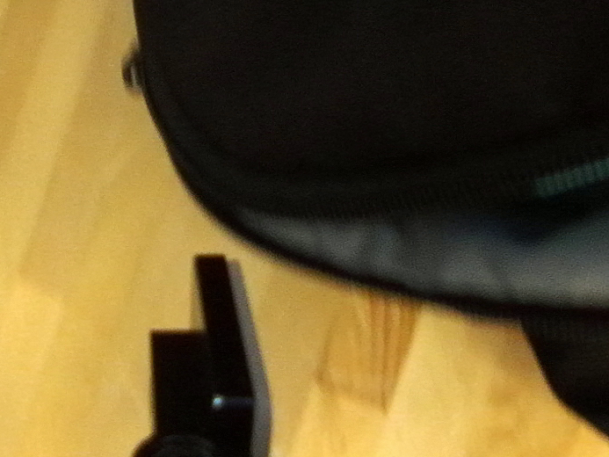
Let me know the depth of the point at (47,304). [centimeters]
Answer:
I'd say 38.2 centimeters.
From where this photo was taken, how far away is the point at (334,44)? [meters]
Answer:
The camera is 0.240 meters from the point at (334,44).
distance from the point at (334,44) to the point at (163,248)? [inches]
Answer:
Close to 6.0 inches.
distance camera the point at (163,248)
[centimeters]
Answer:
36.7 centimeters or so.
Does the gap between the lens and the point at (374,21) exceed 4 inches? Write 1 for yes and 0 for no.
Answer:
1
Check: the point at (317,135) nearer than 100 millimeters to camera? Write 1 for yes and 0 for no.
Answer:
0
